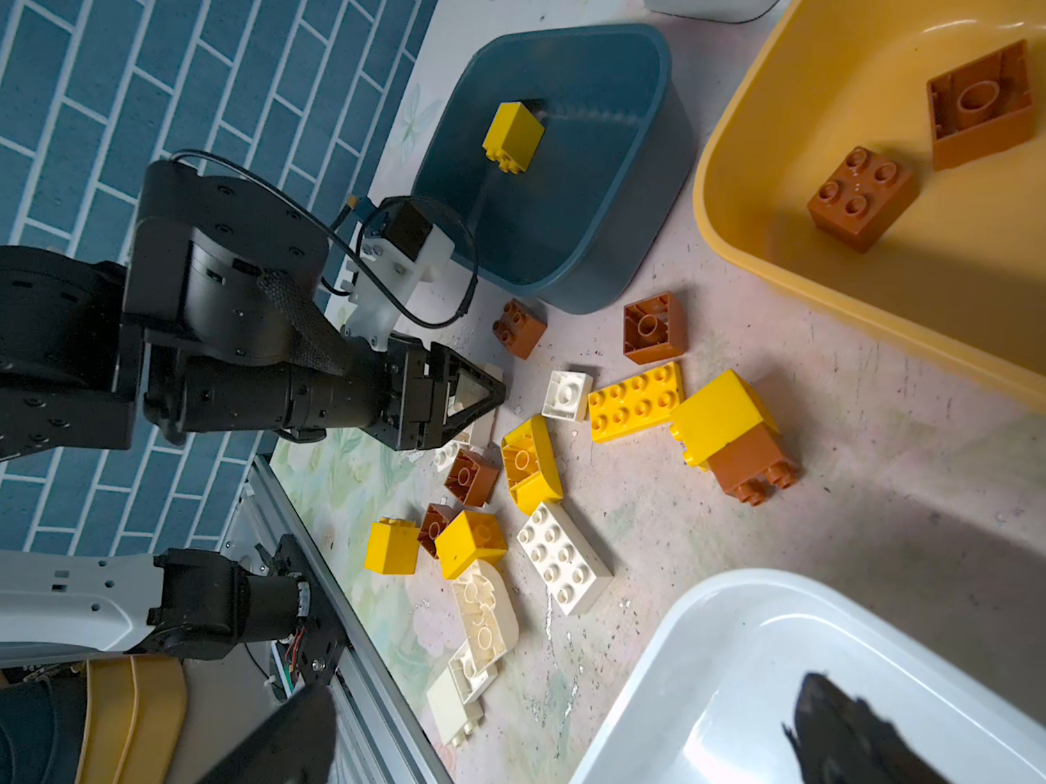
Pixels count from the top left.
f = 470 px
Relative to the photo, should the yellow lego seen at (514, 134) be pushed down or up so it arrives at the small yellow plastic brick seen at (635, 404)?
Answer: Down.
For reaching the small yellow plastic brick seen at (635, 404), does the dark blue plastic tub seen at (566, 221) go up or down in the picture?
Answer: Down.
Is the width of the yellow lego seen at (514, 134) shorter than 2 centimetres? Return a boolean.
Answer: False
